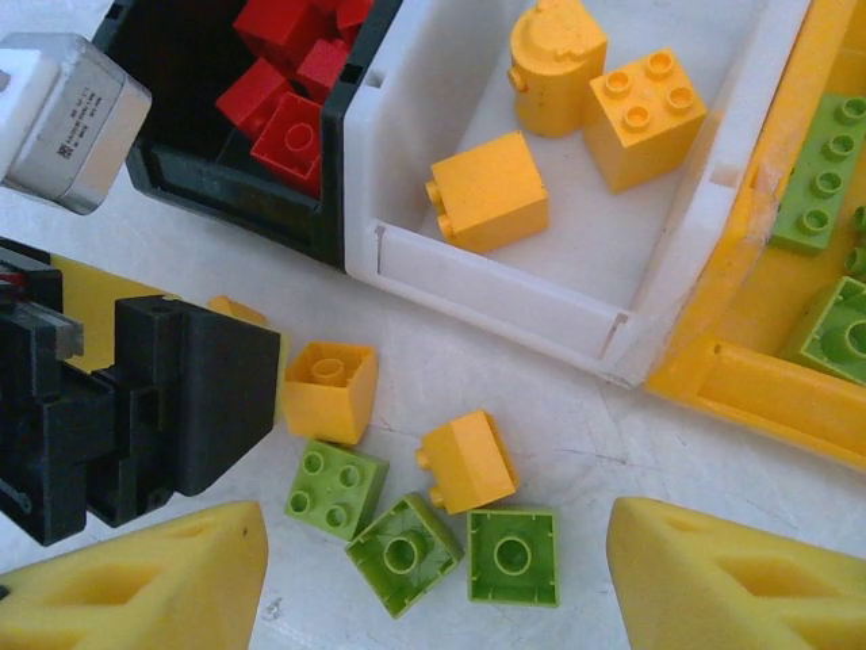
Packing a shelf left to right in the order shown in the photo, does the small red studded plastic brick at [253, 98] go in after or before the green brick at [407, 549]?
Before.
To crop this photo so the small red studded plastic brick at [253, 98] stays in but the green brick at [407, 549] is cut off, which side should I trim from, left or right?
Right.
